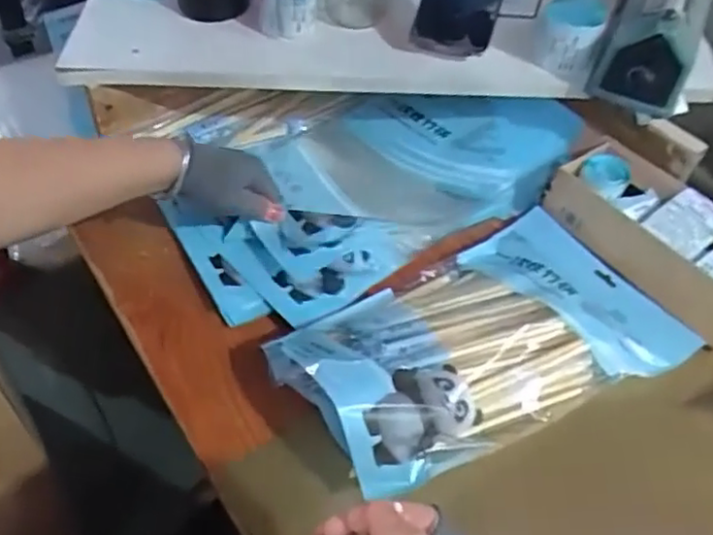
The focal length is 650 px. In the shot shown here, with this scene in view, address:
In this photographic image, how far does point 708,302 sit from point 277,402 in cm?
38.8

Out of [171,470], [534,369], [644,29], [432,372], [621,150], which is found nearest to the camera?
[432,372]

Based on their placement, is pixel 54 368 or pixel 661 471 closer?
pixel 661 471

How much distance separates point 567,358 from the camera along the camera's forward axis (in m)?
0.56

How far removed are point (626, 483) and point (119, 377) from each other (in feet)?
2.84

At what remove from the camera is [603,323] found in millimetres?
591

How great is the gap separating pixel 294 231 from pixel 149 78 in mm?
216

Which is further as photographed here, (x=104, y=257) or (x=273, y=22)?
(x=273, y=22)

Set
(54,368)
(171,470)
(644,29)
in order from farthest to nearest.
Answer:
(54,368) > (171,470) > (644,29)

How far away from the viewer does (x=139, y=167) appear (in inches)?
19.37

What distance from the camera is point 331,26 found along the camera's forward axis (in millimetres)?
701

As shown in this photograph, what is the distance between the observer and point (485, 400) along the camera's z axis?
53.0cm

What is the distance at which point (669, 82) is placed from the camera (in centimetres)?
62.7

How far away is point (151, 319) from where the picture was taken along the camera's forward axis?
1.951 ft

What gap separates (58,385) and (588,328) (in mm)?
874

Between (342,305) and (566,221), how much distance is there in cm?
25.4

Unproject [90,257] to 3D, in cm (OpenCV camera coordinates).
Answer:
(-26.3, -0.9, 61.9)

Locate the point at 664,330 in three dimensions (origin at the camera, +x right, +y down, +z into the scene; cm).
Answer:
(26.7, 5.3, 61.0)

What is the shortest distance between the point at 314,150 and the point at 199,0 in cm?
21.3

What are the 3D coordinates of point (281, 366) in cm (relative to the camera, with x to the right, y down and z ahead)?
(-6.3, 8.1, 53.6)

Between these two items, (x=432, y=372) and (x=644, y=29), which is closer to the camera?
(x=432, y=372)

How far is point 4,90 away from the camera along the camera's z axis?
107.5 centimetres

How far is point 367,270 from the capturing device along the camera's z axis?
0.62 metres
